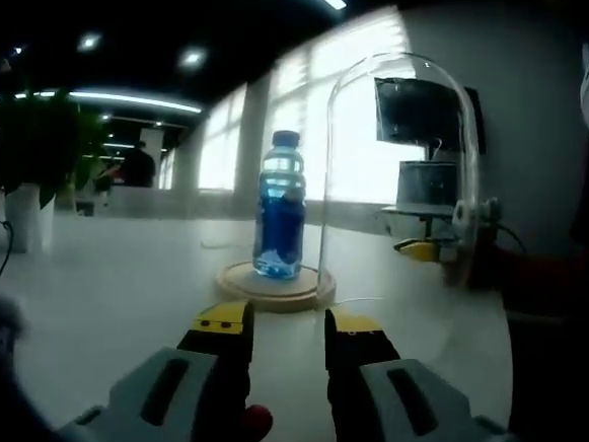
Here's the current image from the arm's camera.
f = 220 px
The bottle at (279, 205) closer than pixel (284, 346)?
No.
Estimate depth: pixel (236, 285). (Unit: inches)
Around 10.5 inches.
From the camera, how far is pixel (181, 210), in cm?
Around 106.0 centimeters.
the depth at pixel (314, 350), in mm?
Around 165 millimeters.
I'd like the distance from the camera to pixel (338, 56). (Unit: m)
Around 1.547 meters.
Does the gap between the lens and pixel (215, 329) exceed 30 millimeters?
Yes.
